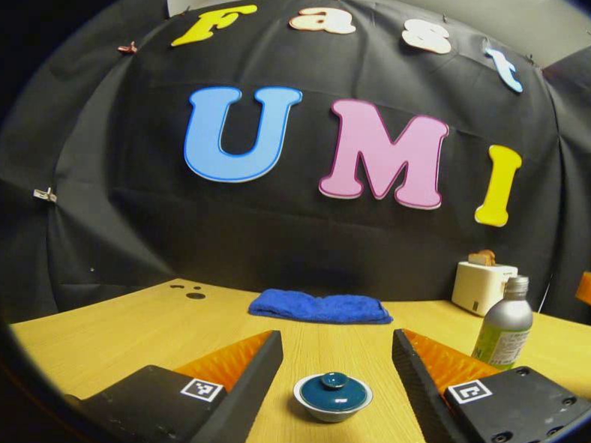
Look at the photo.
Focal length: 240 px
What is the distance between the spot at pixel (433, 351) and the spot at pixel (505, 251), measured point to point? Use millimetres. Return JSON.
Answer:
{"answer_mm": 863}
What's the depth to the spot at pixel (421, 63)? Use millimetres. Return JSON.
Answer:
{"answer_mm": 613}
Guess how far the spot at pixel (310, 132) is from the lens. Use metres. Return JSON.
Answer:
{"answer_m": 0.661}
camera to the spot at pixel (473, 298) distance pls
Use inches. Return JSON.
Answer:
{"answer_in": 22.1}
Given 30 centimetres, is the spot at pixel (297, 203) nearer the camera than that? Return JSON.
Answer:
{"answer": false}
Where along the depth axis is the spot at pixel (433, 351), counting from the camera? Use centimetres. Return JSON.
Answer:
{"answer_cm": 9.6}
